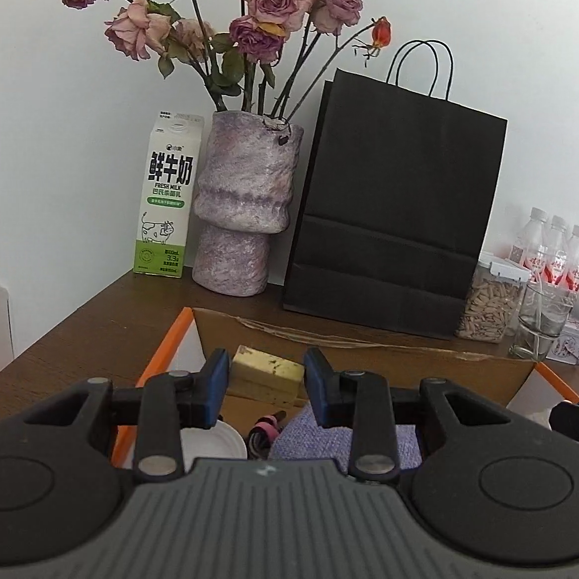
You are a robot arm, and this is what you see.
[request] Where along the depth axis is the white round lid, counting from the camera?
[reply] 0.176 m
[request] Where along the depth axis is the milk carton, counting from the camera?
[reply] 0.491 m
[request] Where along the depth axis is the yellow-green sponge block, counting from the camera?
[reply] 0.144 m
[request] Where along the depth axis is the open cardboard box, counting from the camera?
[reply] 0.277 m
